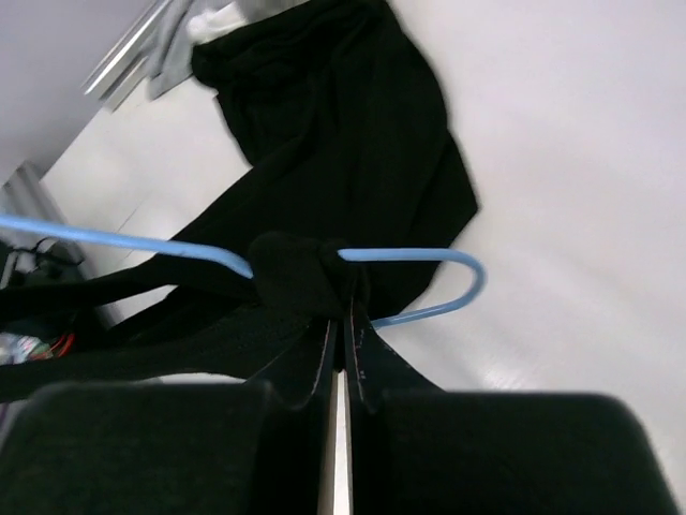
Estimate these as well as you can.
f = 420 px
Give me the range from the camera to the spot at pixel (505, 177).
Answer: About 12.0 in
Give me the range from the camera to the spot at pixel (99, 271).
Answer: About 17.8 in
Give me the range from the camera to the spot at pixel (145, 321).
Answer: About 15.0 in
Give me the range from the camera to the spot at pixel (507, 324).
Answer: About 10.6 in
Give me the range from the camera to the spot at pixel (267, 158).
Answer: About 14.6 in
